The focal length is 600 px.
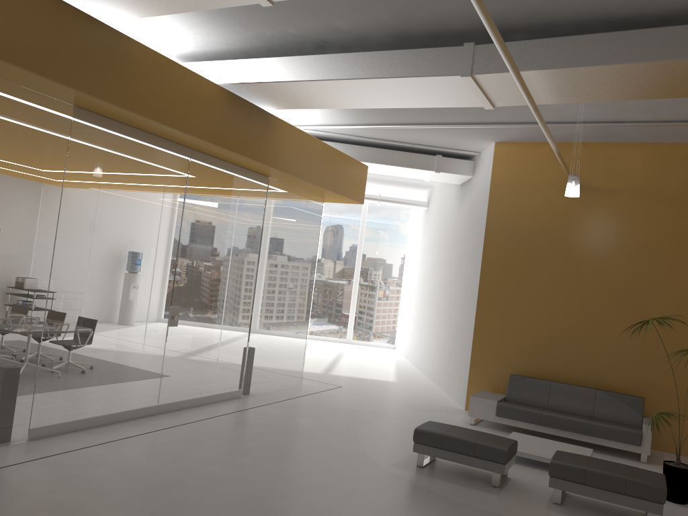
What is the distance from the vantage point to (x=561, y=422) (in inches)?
322

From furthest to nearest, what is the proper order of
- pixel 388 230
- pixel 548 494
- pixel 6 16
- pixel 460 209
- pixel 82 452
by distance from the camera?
pixel 388 230 > pixel 460 209 > pixel 548 494 > pixel 82 452 > pixel 6 16

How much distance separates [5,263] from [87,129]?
1.56 metres

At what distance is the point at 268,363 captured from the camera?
9.34m

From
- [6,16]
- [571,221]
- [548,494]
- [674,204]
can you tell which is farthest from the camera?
[571,221]

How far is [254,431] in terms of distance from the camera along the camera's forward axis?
7047 mm

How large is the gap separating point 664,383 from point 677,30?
551cm

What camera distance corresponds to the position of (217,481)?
5.27 meters

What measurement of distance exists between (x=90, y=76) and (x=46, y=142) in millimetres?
782

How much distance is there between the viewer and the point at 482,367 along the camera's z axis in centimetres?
979

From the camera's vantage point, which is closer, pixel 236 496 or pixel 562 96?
pixel 236 496

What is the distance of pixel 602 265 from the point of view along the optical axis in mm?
9117

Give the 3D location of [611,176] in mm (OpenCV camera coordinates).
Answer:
(4118, -1256, 9164)

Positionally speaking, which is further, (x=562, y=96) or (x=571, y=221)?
(x=571, y=221)

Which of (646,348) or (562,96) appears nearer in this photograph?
(562,96)

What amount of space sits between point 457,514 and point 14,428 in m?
4.15

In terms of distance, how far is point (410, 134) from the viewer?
10159 mm

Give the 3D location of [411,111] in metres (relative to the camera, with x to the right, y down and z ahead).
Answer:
(1.01, -2.18, 8.87)

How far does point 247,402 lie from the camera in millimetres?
8514

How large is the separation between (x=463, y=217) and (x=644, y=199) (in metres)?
3.43

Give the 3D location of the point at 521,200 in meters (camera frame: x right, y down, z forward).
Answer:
(2.90, -0.94, 9.75)

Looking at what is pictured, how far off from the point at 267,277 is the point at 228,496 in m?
4.47

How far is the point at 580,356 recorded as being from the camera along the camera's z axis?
914 centimetres
